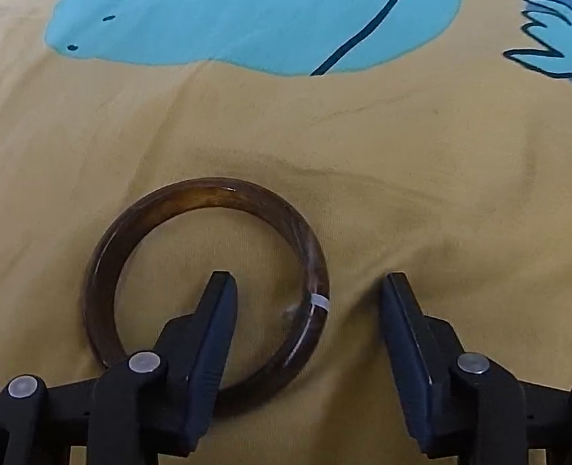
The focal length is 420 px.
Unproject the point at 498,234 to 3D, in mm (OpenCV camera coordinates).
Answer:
(61, 2, 109)

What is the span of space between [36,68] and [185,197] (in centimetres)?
17.8

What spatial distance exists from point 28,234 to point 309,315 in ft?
0.387

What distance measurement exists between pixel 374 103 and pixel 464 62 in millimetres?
46

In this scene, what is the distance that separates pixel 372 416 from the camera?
0.094 m

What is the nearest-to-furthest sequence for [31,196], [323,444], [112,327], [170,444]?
[170,444] < [323,444] < [112,327] < [31,196]

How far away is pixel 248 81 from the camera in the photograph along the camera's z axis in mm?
164

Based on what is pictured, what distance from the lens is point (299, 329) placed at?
10.4cm

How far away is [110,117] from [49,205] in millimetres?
48

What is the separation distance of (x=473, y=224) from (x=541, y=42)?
0.106 metres

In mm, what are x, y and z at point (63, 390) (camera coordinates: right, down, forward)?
(-48, 35, 77)

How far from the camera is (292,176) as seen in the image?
134mm

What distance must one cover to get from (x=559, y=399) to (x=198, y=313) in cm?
8.4

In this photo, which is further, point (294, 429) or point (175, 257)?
point (175, 257)

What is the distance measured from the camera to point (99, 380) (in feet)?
0.243

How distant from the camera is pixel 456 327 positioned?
0.099 m

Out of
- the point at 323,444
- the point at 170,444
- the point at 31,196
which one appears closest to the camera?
the point at 170,444

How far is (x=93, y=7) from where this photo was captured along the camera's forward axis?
254 millimetres

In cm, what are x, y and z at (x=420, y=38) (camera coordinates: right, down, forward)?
(6.0, -8.5, 16.3)

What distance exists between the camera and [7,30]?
0.278 meters

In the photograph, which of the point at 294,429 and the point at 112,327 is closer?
the point at 294,429

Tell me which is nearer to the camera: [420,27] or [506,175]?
[506,175]

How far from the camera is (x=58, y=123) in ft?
0.583
